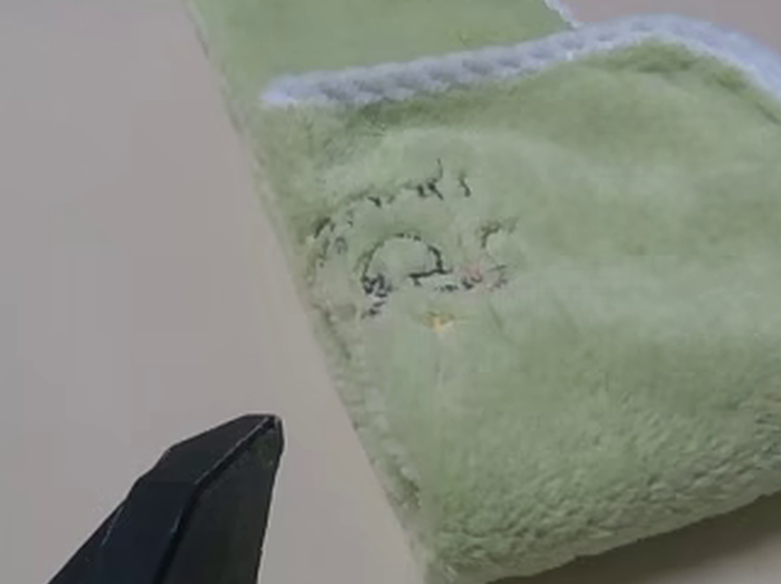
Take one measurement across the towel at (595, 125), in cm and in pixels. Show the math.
Physical size ≈ 10.4 cm
Edge pixels: (285, 249), (774, 55)
Size in pixels = √((774 − 285)² + (249 − 55)²) = 526 px
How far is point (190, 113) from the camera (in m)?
0.281
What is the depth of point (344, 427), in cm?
20.3
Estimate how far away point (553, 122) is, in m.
0.195
